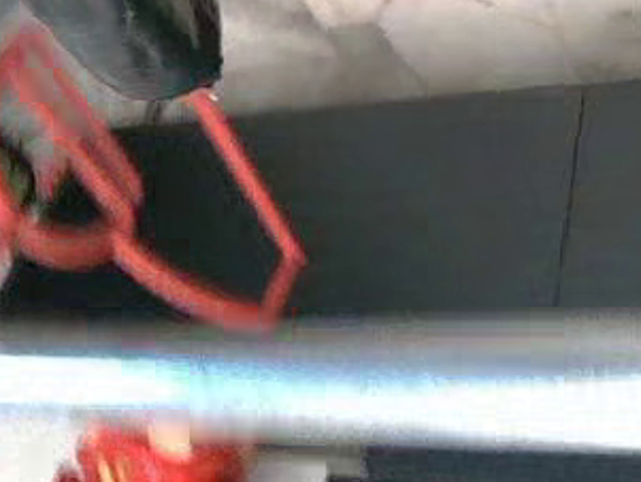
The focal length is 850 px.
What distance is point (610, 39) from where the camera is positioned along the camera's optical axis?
1.053 metres

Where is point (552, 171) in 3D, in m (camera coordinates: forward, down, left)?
(0.919, -0.077, -0.258)

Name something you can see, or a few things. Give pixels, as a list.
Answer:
- red hanger (69,203)

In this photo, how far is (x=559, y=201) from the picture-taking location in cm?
88.9

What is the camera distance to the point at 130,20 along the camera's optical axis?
77mm

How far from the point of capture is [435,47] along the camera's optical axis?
3.834 feet

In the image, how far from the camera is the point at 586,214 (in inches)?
33.93

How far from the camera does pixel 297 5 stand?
3.896ft

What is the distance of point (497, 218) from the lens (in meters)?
0.913

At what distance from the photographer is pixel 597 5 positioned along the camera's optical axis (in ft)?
3.335

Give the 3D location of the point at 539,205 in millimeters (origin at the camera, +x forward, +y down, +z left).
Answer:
(896, -38, -236)
